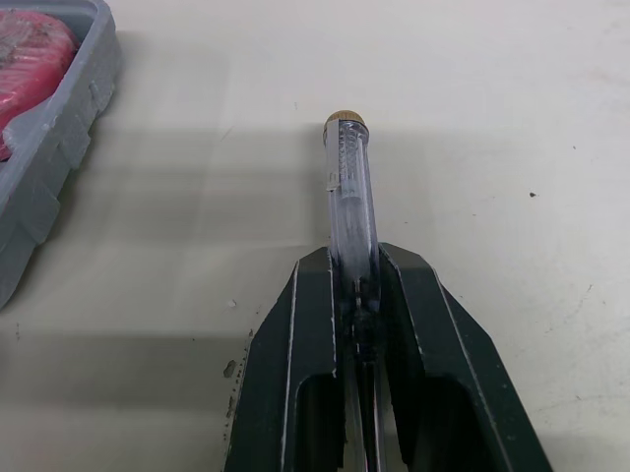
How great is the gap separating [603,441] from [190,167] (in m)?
0.12

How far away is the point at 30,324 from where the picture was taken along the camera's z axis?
0.09m

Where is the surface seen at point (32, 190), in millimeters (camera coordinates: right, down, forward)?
(-71, -11, 97)

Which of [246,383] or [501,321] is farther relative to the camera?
[501,321]

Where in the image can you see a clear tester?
(347, 188)

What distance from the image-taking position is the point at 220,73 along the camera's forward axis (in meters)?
0.14

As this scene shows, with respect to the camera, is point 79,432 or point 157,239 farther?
point 157,239

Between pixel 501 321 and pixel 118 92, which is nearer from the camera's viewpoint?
pixel 501 321

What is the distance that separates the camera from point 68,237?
0.10 meters

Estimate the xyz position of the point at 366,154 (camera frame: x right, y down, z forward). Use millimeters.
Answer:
(15, -23, 111)

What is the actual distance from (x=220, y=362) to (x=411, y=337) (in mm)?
46

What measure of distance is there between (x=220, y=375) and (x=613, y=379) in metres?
0.09

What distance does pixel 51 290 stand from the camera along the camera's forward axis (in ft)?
0.32

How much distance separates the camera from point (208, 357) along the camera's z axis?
8.9 cm

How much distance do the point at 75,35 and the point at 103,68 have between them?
0.02 m

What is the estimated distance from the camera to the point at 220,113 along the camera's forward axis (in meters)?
0.13

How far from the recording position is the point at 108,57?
12.9 cm

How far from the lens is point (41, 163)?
9.9cm
